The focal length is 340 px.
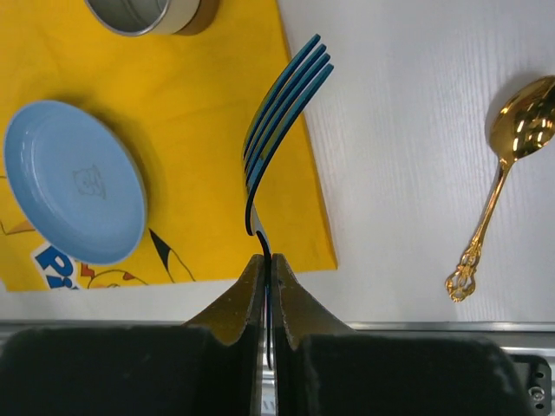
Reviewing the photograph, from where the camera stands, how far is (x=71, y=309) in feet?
1.735

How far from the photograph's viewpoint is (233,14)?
0.286 metres

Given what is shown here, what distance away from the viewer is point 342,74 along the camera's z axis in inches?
11.08

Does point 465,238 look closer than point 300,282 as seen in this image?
Yes

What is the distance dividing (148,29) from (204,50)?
0.078m

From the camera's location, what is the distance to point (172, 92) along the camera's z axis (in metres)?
0.330

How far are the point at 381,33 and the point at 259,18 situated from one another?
10.0 centimetres

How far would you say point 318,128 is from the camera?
30.4cm

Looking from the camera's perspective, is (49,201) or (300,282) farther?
(49,201)

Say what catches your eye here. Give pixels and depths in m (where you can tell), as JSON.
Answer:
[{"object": "yellow cloth", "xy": [199, 146], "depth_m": 0.345}, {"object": "blue fork", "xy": [282, 113]}]

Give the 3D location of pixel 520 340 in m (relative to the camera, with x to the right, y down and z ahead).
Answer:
(0.235, 0.125, 0.324)

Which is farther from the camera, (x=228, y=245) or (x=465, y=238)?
(x=228, y=245)

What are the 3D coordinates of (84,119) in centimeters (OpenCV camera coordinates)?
(-20.3, -9.7, 35.4)

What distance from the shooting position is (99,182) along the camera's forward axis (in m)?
0.401

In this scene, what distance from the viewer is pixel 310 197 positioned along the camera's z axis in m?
0.330

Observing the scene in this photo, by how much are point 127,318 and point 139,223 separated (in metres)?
0.189

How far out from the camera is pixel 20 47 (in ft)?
1.191

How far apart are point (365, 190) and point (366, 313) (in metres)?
0.141
